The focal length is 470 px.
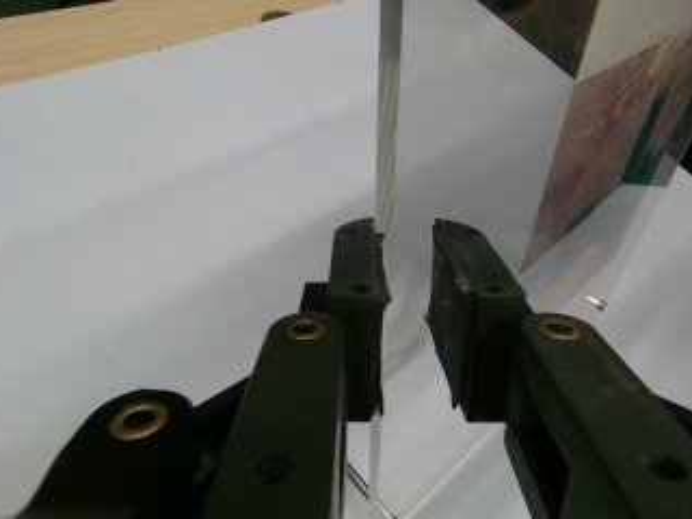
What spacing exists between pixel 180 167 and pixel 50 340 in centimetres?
14.5

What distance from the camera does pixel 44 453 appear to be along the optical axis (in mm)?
239

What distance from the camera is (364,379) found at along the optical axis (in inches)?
3.39

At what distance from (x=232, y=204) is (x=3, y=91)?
182 mm

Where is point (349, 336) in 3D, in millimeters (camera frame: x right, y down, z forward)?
(1, 14, 84)

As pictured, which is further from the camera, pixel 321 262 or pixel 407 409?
pixel 321 262

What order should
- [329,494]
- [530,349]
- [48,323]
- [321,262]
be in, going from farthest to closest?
[321,262] → [48,323] → [530,349] → [329,494]

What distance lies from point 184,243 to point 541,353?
285 millimetres

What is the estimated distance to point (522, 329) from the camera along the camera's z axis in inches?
2.93

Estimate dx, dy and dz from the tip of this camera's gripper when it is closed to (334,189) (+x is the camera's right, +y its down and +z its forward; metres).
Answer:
(-0.025, -0.057, 0.260)

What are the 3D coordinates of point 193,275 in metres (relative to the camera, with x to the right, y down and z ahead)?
(-0.097, 0.010, 0.306)

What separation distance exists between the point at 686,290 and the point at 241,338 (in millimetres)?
385

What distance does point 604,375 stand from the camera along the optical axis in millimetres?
62

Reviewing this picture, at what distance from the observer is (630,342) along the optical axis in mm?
354

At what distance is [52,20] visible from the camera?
41.9cm

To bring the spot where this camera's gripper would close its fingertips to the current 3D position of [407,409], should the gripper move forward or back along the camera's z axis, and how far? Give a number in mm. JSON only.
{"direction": "forward", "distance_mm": 177}

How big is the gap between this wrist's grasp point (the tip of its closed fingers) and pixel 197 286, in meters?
0.222

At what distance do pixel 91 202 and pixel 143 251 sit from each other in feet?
0.169

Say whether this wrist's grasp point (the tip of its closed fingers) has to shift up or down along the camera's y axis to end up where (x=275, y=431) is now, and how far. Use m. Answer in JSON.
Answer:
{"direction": "down", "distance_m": 0.018}

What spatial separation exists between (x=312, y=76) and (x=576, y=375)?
421 mm

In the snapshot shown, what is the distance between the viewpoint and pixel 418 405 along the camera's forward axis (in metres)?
0.290

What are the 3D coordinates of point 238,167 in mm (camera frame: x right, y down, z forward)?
(-80, -70, 361)

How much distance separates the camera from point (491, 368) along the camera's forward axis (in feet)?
0.276

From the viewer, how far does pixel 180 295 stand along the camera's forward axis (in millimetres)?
297

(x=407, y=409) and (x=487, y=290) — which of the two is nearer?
(x=487, y=290)

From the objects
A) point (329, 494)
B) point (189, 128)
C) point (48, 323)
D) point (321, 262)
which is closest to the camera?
point (329, 494)

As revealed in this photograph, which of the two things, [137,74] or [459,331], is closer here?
[459,331]
